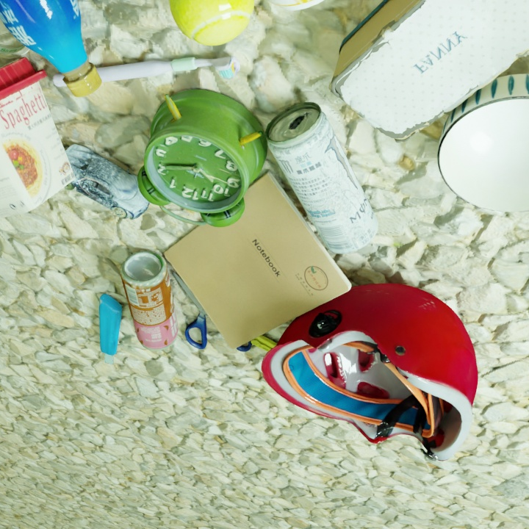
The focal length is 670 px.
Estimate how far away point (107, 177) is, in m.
0.699
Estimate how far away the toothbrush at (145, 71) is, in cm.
61.5
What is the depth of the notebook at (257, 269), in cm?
75.2
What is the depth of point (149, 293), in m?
0.834
